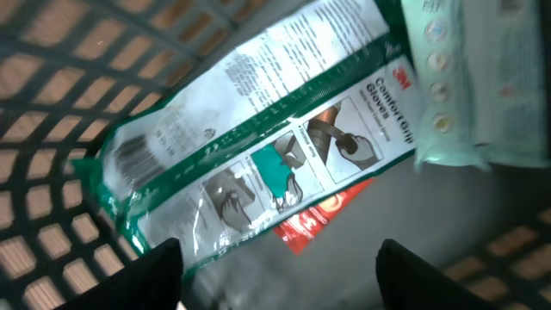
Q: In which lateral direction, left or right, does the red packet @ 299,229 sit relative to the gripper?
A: Right.
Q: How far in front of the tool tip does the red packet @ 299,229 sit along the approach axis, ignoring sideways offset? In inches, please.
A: 3.7 in.
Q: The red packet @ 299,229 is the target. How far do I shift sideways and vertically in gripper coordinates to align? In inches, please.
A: Right 0.7 in, down 2.8 in.
